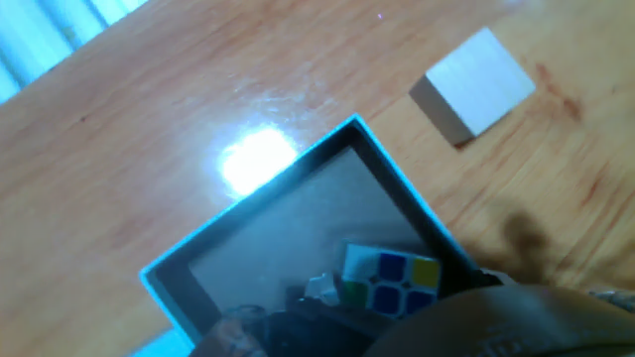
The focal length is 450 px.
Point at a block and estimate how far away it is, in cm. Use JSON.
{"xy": [472, 87], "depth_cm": 27.3}
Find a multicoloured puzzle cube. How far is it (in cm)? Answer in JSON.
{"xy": [389, 277], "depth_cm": 25.5}
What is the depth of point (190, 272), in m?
0.304
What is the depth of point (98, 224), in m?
0.308
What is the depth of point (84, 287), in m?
0.305
